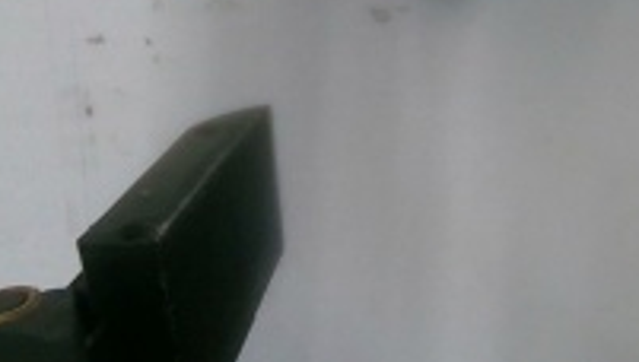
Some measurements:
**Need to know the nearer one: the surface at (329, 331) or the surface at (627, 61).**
The surface at (627, 61).

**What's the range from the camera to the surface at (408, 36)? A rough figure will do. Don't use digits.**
Twenty-nine centimetres.

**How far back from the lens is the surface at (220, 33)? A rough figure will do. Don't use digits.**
Thirty-one centimetres.

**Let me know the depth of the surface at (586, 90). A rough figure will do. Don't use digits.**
Twenty-eight centimetres.

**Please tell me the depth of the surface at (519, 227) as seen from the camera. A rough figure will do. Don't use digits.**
Thirty centimetres.

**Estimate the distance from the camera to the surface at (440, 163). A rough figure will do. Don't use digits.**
Thirty centimetres.

